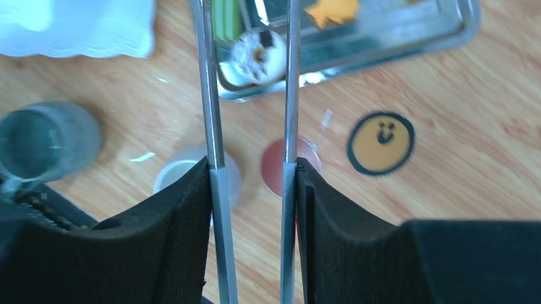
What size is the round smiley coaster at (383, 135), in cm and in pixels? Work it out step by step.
Actual size ≈ 8.4 cm
Opposite edges: (348, 143), (413, 143)
Size in pixels = 413 - 348 = 65 px
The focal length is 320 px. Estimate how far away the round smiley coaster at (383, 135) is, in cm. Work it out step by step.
Depth = focal length × actual size / size in pixels = 320 × 8.4 / 65 = 41.4 cm
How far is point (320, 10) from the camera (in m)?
0.401
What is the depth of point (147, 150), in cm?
43.1
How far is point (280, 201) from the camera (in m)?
0.429
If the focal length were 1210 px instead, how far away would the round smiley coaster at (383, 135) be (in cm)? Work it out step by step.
Depth = focal length × actual size / size in pixels = 1210 × 8.4 / 65 = 156.4 cm
